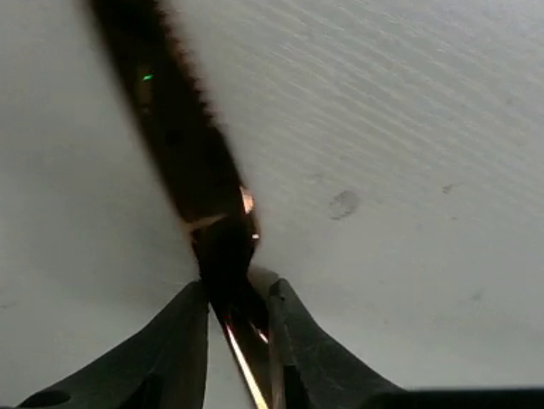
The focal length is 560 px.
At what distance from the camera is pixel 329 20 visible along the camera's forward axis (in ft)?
0.400

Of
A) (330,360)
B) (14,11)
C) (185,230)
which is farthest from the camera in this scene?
(185,230)

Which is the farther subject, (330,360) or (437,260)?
(437,260)

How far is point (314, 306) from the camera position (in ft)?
0.490

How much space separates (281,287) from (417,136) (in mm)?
49

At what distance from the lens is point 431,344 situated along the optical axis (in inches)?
6.10

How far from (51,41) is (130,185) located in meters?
0.037

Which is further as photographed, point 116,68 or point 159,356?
point 116,68

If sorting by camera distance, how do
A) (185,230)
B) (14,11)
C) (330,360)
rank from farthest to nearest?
(185,230), (14,11), (330,360)

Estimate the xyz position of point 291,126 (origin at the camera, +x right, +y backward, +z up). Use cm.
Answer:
(0.4, -13.1, 1.8)

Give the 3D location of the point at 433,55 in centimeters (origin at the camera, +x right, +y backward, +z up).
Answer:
(3.6, -12.5, 3.3)

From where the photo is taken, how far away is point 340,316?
15.1 cm

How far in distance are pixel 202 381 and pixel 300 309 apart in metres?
0.041

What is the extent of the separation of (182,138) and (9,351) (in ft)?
0.264

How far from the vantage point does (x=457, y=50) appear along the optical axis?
0.125m

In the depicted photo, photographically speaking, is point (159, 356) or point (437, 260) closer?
point (159, 356)

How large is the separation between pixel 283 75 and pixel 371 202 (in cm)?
3.8

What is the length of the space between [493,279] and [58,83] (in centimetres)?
11.9

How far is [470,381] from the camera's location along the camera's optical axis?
16.0 cm

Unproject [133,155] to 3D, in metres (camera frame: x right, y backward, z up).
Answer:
(-0.033, -0.132, 0.012)

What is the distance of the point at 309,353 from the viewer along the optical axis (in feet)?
0.306

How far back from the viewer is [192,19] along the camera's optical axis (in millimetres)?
121

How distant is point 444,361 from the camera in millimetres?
157
